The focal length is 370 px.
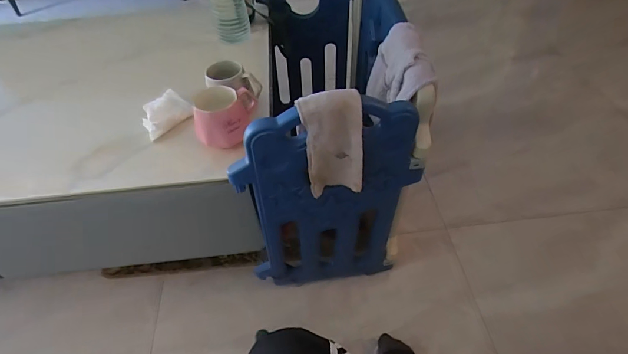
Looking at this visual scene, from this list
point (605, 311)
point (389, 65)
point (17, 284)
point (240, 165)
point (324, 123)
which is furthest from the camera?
point (17, 284)

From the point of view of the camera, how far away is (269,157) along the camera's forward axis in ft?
1.881

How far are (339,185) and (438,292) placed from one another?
17.16 inches

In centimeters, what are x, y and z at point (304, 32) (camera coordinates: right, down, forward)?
(-2.8, -44.1, 113.0)

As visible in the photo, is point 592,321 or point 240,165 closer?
point 240,165

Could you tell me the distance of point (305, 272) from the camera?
2.964 ft

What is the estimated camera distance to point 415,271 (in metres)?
0.943

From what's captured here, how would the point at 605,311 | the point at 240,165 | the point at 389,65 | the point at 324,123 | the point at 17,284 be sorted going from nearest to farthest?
1. the point at 324,123
2. the point at 240,165
3. the point at 389,65
4. the point at 605,311
5. the point at 17,284

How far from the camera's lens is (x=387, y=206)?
29.06 inches

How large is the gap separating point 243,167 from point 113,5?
7.679 feet

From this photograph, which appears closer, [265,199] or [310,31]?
[265,199]

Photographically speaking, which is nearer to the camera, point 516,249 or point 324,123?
point 324,123

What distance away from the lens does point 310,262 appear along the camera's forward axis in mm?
884

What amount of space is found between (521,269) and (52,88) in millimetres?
1369

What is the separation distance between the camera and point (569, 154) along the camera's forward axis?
1209 mm

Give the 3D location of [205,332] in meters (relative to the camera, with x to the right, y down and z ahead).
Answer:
(-0.269, 0.386, 0.918)

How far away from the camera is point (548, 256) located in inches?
37.80

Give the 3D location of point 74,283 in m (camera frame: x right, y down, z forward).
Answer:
(-0.641, 0.285, 0.987)

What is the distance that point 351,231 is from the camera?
813 mm

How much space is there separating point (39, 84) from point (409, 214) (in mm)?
1078

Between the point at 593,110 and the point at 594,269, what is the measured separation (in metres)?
0.624

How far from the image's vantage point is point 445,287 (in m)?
0.897

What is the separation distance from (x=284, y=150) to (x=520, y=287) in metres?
0.813
